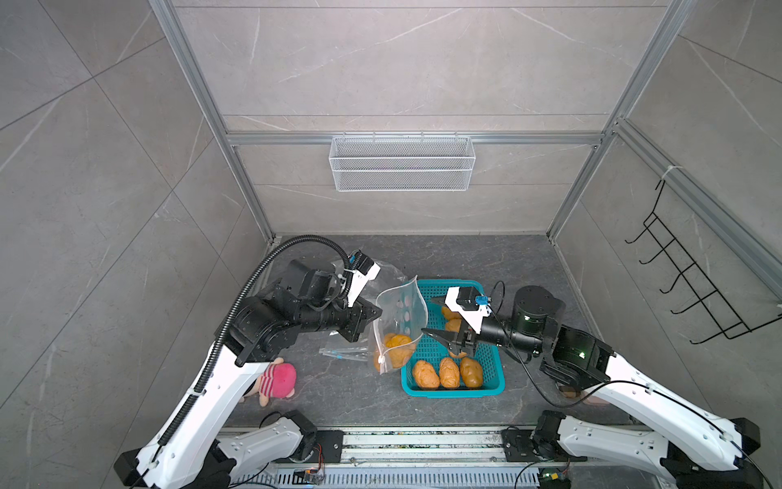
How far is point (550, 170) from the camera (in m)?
1.061
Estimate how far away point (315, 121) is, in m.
0.906
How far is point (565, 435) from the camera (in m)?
0.622
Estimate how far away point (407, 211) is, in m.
1.183
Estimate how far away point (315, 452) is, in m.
0.738
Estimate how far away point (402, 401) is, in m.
0.826
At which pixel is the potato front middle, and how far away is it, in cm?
(449, 373), 81.5 cm
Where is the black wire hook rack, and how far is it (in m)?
(655, 226), 0.774 m
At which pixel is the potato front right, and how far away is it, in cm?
(471, 371), 82.5 cm
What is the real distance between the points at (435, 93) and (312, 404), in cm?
94.0
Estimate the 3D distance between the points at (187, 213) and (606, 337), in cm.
132.7
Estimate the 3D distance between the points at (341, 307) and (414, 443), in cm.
49.4
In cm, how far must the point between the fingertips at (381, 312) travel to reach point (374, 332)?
4.3
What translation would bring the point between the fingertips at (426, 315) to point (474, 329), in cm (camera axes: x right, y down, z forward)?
7.5, 1.1, -7.2
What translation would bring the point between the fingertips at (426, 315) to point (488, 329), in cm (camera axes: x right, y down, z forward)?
10.0, 1.2, -6.6
